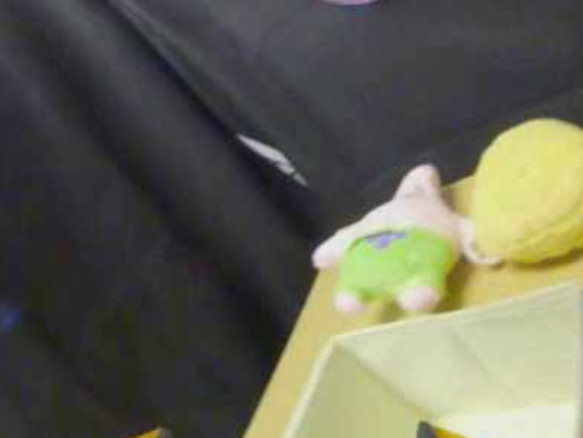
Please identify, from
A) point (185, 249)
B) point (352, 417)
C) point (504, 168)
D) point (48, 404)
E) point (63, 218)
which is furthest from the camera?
point (185, 249)

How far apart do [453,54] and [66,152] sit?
66.1cm

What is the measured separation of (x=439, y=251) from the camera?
21.00 inches

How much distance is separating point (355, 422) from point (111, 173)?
2.047 ft

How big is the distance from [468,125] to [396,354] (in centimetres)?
62.8

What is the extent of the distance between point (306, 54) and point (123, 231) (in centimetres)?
47.9

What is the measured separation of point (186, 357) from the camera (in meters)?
0.76

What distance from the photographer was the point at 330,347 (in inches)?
13.69

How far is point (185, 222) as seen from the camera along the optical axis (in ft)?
2.89

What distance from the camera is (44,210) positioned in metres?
0.70

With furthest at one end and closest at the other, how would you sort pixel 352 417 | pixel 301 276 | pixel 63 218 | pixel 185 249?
pixel 301 276 → pixel 185 249 → pixel 63 218 → pixel 352 417

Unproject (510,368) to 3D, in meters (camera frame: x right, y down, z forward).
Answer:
(0.157, 0.120, 0.312)

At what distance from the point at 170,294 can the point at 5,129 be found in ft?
1.37

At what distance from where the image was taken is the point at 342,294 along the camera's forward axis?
1.970 feet

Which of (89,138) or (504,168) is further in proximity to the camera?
(89,138)

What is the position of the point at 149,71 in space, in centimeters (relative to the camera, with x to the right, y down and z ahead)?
(-26.8, -32.3, 87.0)

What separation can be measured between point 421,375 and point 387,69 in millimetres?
643

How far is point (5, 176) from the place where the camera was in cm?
67.1

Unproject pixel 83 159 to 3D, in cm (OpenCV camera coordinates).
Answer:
(-34.1, -11.5, 75.3)

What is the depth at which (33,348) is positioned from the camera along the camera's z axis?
0.62 meters

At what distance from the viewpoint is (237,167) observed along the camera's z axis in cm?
93.3

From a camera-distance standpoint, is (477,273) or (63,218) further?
(63,218)

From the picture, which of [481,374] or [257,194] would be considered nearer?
[481,374]
